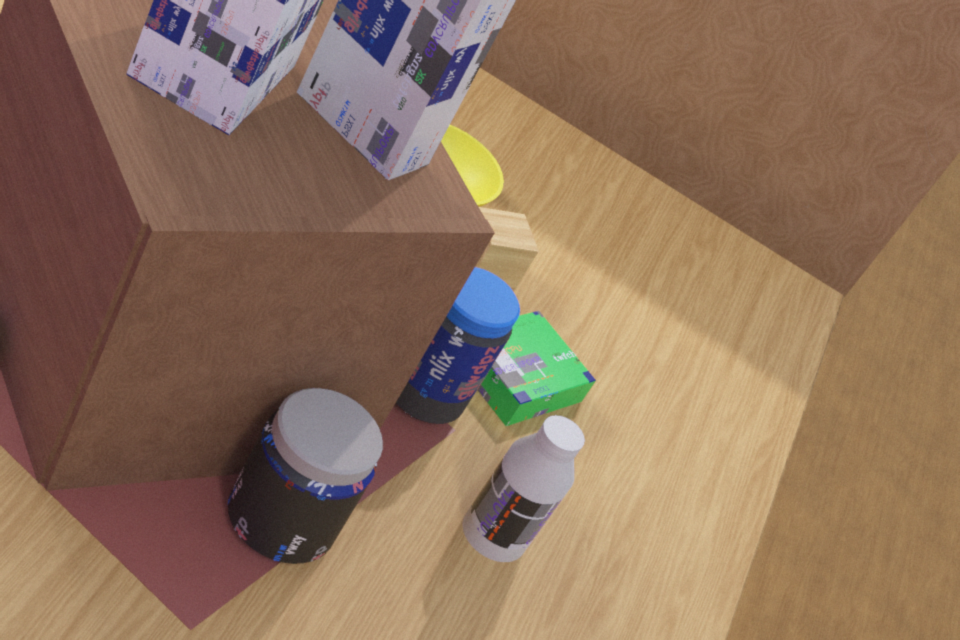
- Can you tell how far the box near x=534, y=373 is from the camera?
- About 50.2 inches.
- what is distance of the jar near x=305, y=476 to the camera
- Looks like 40.3 inches.
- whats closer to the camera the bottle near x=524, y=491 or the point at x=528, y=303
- The bottle near x=524, y=491 is nearer.
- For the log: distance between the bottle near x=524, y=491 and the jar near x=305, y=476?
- Around 6.5 inches.
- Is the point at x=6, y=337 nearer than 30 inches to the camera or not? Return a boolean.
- false
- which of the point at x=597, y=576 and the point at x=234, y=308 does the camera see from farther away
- The point at x=597, y=576, it's more distant.
